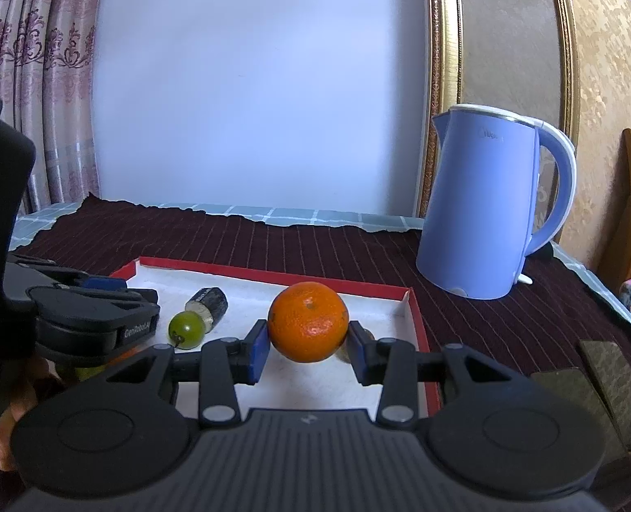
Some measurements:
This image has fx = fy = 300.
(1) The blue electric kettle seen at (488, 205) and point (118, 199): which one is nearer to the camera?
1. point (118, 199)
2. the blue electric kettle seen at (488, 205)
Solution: 2.
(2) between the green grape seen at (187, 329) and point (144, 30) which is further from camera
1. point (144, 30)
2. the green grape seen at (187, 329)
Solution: 1.
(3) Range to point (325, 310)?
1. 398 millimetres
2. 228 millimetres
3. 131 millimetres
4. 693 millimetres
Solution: 3.
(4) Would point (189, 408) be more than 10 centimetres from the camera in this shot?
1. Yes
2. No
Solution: 1.
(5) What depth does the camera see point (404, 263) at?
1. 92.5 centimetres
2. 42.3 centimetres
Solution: 2.
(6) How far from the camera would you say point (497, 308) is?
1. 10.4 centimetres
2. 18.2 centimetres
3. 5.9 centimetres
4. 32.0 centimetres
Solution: 4.
